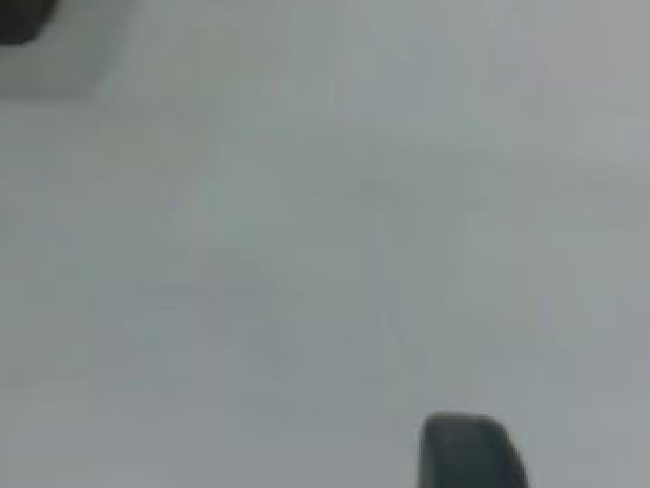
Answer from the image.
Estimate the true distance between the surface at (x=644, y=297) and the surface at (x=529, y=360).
about 5.5 centimeters

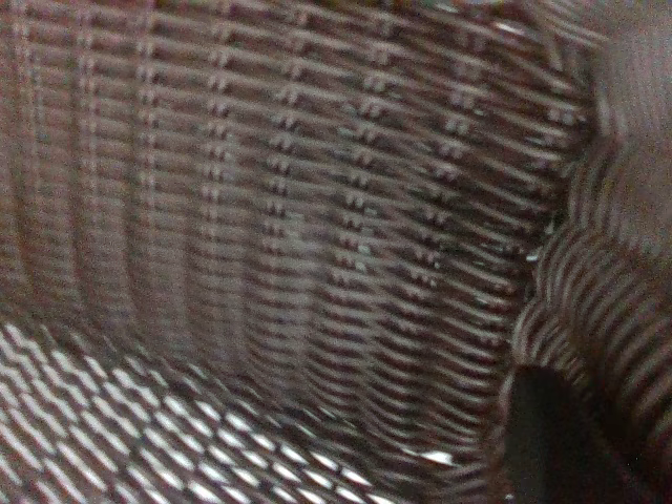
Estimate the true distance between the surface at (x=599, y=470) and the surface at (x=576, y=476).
about 0.4 centimeters

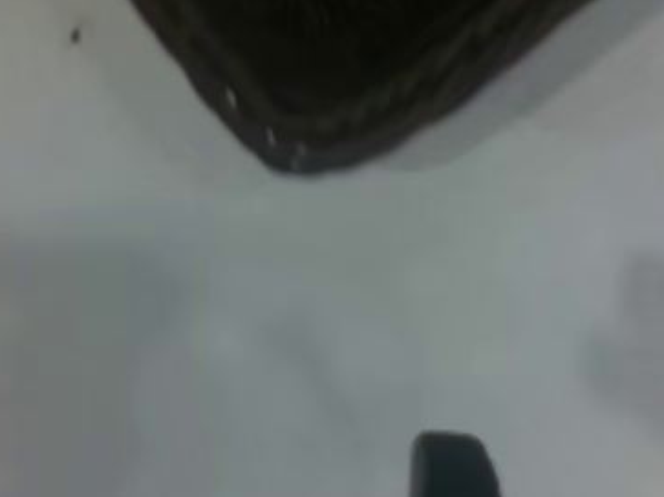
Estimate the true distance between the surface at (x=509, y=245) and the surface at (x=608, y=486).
about 8.4 centimeters

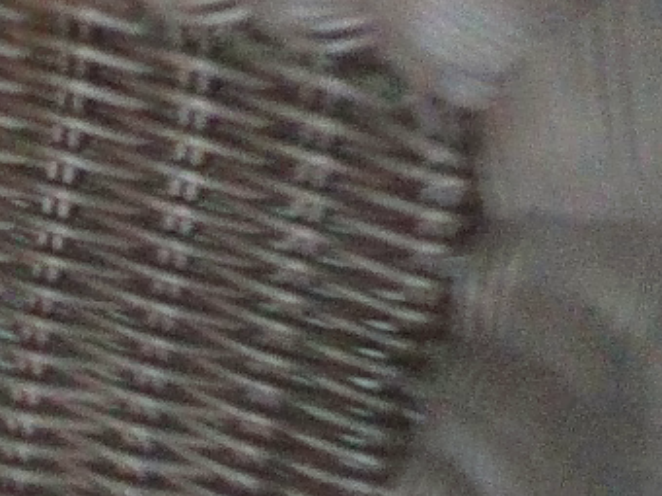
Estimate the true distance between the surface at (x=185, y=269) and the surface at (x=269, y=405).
about 3.1 centimeters

